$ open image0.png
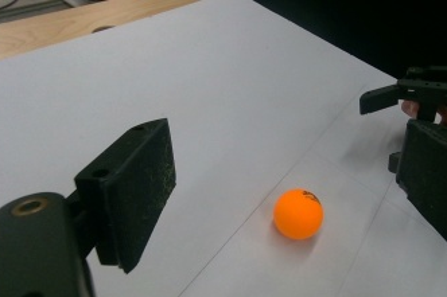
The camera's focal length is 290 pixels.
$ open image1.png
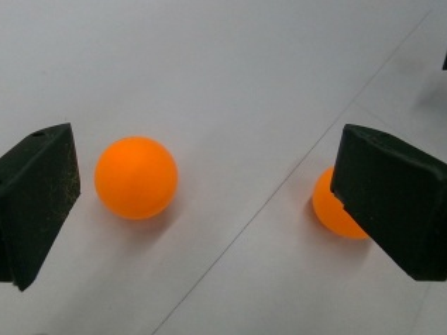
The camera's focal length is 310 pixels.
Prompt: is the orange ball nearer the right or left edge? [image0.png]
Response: right

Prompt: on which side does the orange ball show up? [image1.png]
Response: left

